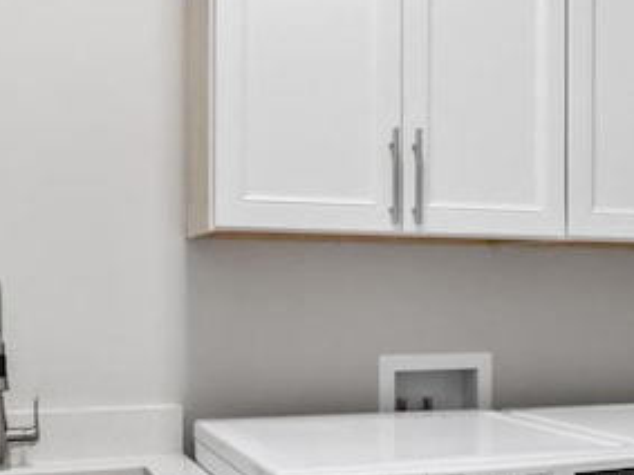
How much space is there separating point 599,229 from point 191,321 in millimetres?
861

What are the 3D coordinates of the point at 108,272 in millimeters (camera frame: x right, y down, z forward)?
(-419, 72, 2006)

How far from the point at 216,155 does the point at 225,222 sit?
0.12m

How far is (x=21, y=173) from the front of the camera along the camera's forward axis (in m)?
1.97

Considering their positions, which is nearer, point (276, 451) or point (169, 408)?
point (276, 451)

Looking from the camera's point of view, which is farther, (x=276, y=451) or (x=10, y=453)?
(x=10, y=453)

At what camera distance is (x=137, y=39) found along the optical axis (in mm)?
2045

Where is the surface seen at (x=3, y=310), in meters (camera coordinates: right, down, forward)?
(-0.61, 0.14, 1.93)

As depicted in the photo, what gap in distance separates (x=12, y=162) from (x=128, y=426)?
22.4 inches

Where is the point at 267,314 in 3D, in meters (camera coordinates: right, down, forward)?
(-0.10, 0.17, 2.10)

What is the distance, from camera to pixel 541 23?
1949 mm

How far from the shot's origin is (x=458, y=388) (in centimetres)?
224

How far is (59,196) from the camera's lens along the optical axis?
1988 mm

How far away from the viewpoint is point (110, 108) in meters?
2.03

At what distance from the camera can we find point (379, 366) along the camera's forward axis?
2.17 meters

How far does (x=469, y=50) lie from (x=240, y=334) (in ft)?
2.46

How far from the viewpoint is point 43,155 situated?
78.2 inches

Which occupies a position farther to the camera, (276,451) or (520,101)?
(520,101)

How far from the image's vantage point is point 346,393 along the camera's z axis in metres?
2.15

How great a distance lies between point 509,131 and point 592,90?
0.68ft

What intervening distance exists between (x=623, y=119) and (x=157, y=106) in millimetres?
956
